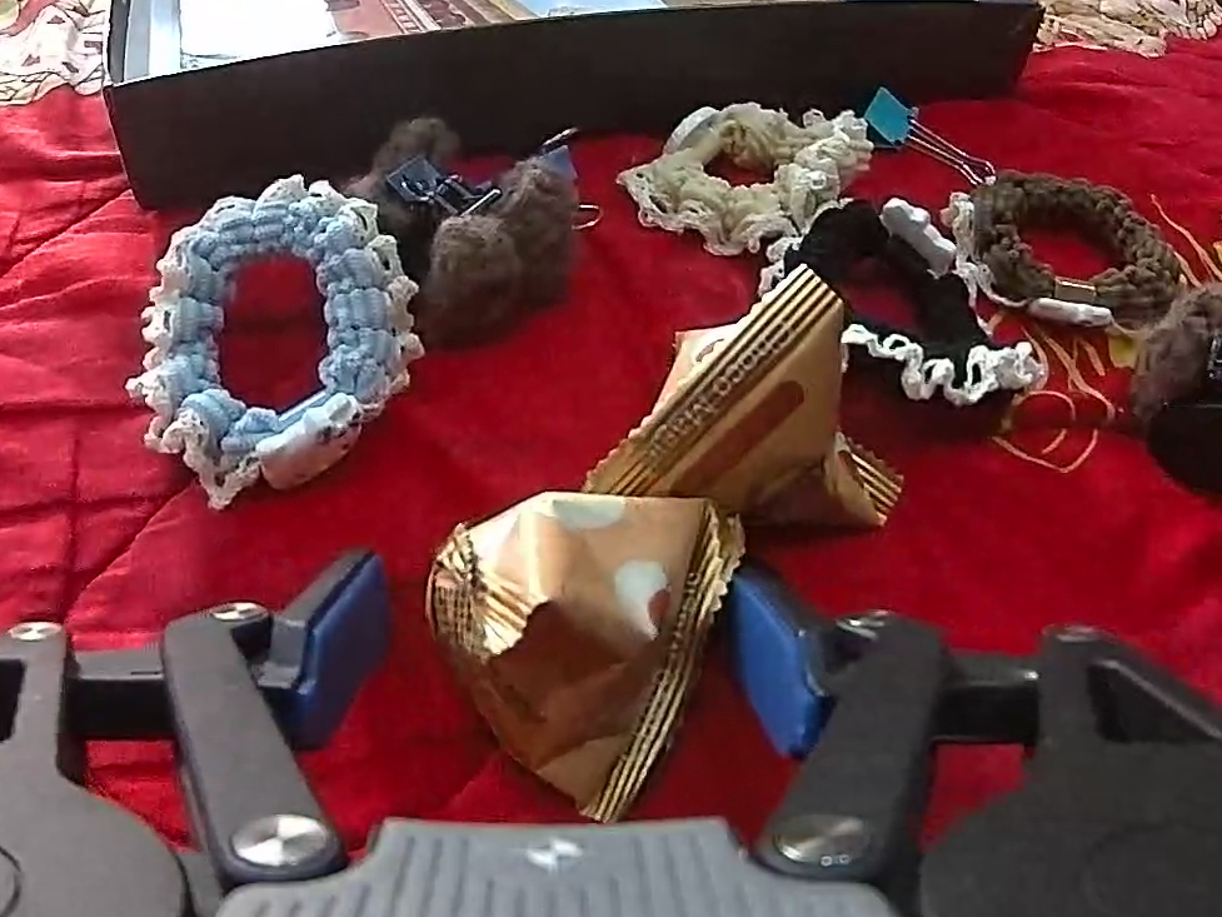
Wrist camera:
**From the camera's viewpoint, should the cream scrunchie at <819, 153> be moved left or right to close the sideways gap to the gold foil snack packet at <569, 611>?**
Left

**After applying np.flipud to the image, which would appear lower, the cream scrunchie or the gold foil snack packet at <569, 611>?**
The cream scrunchie

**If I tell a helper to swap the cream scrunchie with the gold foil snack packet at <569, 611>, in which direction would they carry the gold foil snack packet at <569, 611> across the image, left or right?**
Right

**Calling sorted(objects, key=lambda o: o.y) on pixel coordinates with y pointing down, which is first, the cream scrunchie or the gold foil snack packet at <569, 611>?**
The cream scrunchie

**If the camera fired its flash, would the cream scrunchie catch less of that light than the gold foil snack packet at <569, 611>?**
Yes

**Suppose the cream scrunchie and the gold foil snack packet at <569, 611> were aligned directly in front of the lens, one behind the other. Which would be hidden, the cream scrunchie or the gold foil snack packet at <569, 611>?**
The cream scrunchie

